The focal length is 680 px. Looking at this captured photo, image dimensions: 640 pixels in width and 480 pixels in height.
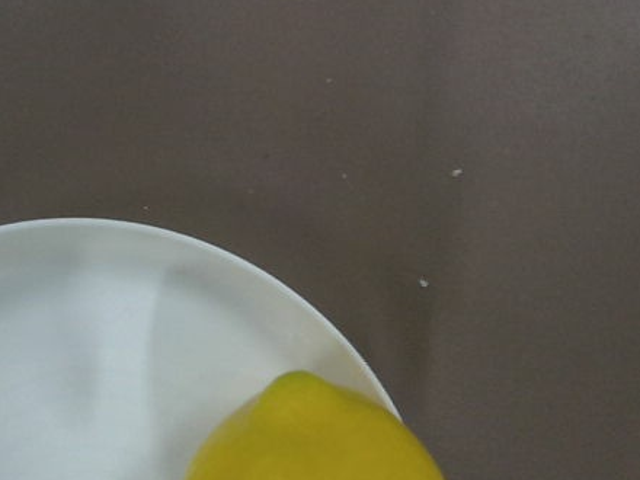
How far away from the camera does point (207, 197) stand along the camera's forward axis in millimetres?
193

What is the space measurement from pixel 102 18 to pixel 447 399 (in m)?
0.148

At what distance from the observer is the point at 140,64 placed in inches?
7.56

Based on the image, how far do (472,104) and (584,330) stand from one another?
0.239 feet

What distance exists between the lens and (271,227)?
0.195 m

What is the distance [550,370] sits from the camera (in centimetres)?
20.0

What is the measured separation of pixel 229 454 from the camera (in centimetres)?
14.9

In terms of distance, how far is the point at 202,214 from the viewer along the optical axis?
0.634ft

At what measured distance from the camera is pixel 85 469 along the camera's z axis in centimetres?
18.8

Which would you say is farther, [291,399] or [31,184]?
[31,184]

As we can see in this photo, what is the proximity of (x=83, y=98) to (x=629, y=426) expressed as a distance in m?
0.183

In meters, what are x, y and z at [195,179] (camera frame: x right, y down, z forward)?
(-0.036, -0.017, 0.193)

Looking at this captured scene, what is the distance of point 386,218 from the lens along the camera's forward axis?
197 millimetres

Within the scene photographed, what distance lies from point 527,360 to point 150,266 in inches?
4.33

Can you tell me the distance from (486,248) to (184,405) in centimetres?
9.7

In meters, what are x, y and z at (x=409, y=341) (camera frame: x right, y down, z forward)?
(0.025, 0.029, 0.197)

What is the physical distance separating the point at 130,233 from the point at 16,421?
0.063m

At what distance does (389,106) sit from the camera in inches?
7.76

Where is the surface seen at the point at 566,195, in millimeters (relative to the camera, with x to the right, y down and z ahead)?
(71, -13, 201)

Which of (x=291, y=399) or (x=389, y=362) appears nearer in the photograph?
(x=291, y=399)
